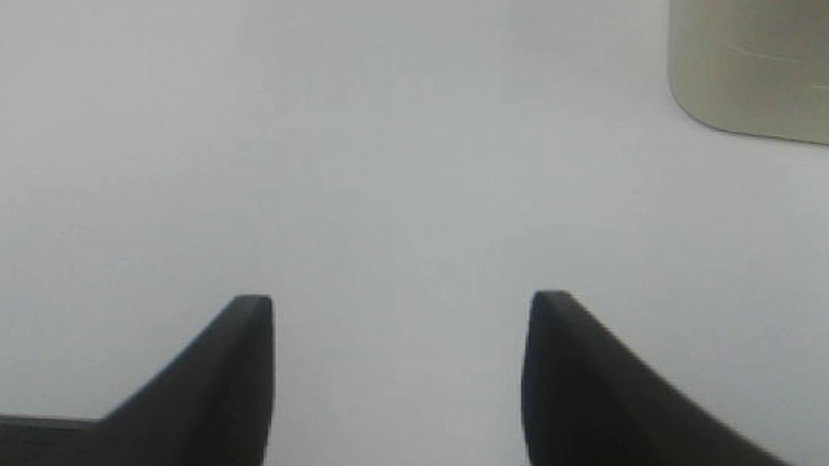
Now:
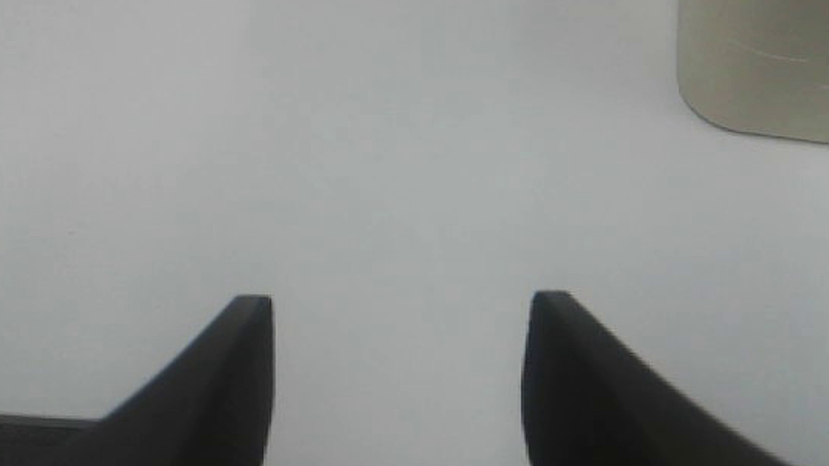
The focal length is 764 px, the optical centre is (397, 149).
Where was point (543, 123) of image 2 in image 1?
[537, 124]
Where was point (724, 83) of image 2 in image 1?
[716, 84]
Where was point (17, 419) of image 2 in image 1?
[12, 420]
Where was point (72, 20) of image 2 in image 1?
[68, 22]
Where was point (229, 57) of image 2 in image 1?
[224, 59]
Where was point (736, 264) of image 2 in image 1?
[729, 264]
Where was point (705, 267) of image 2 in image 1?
[698, 267]
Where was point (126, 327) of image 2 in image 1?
[121, 328]
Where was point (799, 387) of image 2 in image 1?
[791, 385]
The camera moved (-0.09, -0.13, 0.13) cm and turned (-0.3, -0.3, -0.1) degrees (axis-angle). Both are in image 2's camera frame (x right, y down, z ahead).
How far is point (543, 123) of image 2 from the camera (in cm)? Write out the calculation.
Match in image 1: (537, 124)
Lens distortion: small
Corrected for the turn = (537, 124) rotated by (0.3, 0.3, 0.1) degrees = (541, 120)
Disparity in y = 120 - 123 = -3 px, too small to triangulate
Depth ≈ 38.7 cm
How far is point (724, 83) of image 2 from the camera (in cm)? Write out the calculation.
Match in image 1: (716, 84)
Lens distortion: small
Corrected for the turn = (716, 84) rotated by (0.3, 0.3, 0.1) degrees = (721, 80)
Disparity in x = 721 - 724 = -3 px, too small to triangulate
Depth ≈ 35.3 cm
